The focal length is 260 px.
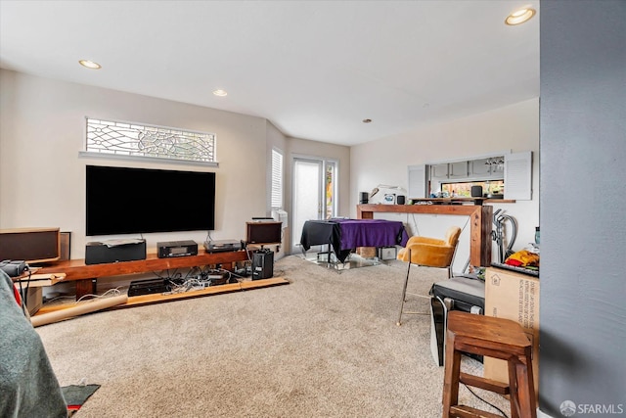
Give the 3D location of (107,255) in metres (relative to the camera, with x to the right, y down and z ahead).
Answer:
(-2.24, 0.51, 2.80)

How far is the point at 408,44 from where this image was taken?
7.18ft

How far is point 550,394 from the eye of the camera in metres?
1.22

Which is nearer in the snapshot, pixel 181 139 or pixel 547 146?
pixel 547 146

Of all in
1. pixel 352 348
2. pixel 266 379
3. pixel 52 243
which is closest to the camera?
pixel 266 379

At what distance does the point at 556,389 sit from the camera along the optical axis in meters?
1.20

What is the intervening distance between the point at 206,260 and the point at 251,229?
2.23 ft

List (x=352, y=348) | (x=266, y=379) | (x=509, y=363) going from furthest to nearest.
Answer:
(x=352, y=348), (x=266, y=379), (x=509, y=363)

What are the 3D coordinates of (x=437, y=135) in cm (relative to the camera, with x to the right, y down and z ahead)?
(215, -127, 445)

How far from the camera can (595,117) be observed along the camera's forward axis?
3.64 feet

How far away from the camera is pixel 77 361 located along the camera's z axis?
169 cm

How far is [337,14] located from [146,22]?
145 centimetres

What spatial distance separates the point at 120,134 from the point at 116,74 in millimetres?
746

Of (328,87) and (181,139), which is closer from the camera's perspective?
(328,87)

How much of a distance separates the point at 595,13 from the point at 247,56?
7.60 feet

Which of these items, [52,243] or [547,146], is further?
[52,243]

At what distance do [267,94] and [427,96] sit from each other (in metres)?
2.05

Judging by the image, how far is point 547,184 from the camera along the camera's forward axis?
1.23m

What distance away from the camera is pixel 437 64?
250 centimetres

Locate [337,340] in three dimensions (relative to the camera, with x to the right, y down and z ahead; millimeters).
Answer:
(192, 1007, 1978)

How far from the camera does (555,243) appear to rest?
1212mm

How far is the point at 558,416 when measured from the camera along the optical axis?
3.89 feet

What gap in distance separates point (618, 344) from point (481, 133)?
11.5 ft
